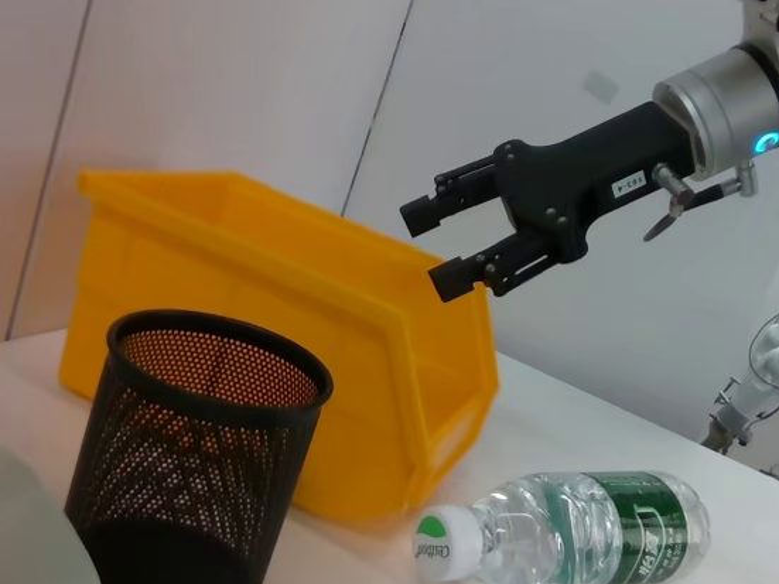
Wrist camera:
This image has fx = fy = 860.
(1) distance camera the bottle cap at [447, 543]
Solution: 0.38 meters.
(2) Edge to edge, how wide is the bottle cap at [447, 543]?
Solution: 0.03 meters.
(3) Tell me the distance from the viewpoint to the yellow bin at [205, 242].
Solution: 0.42 meters.
